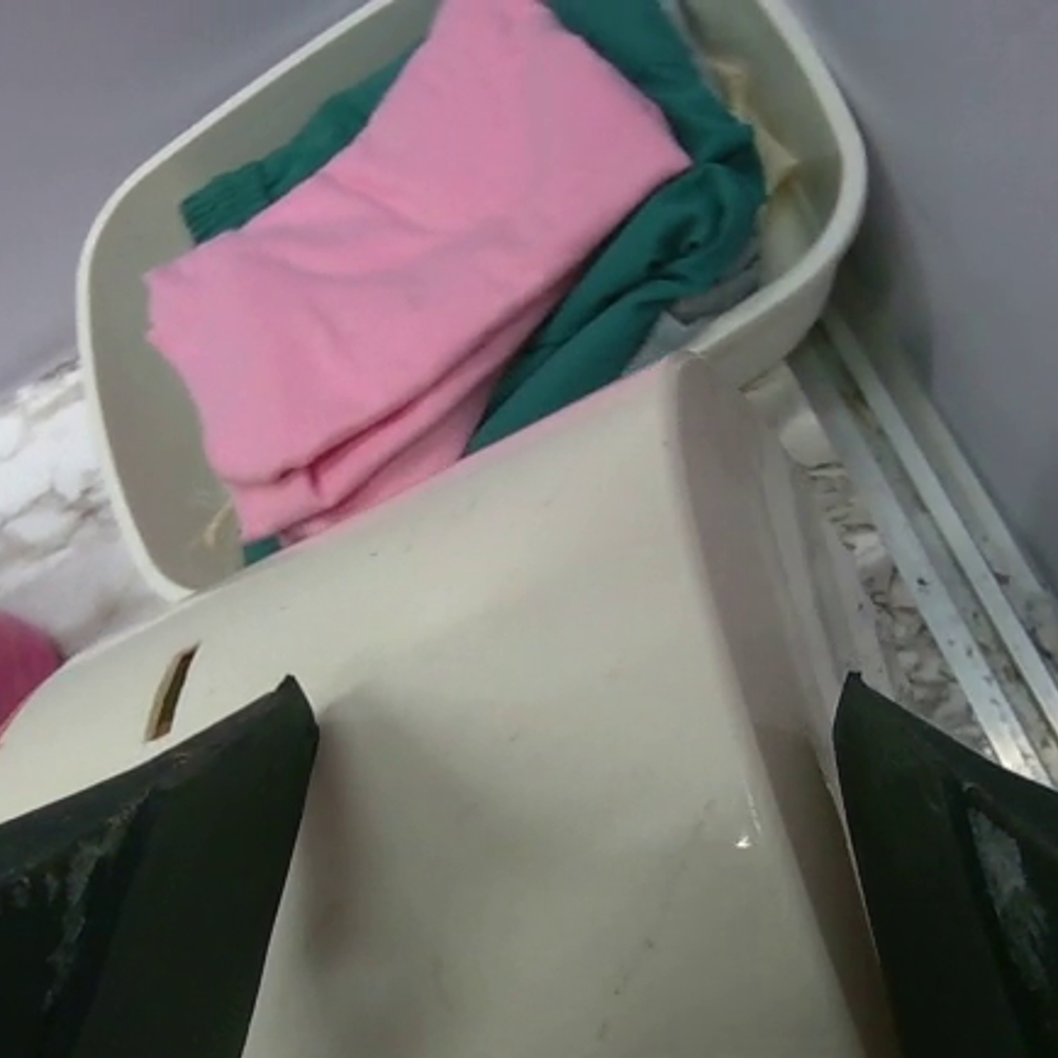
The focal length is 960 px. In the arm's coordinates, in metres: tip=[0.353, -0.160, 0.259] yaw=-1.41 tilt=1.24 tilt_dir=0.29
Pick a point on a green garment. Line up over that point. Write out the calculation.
Green garment: pixel (686, 237)
Going straight down, the gripper lands at: (569, 716)
Offset right in the picture: about -0.008 m (measured parallel to the ground, though from here the point appears right of the landing spot)
Offset up in the picture: about 0.193 m
Picture right, in the arm's axes = (cos(yaw), sin(yaw)) = (cos(-1.41), sin(-1.41)) = (0.160, -0.987)
Picture up, in the arm's axes = (-sin(yaw), cos(yaw)) = (0.987, 0.160)
Move = offset right * picture right + offset up * picture up = -0.008 * (0.160, -0.987) + 0.193 * (0.987, 0.160) = (0.189, 0.039) m
Goal = tip + move = (0.353, -0.160) + (0.189, 0.039) = (0.542, -0.121) m
Distance to move = sqrt(0.189^2 + 0.039^2) = 0.193 m
Lined up before moving (within 0.02 m)? 0.193 >= 0.02, so no
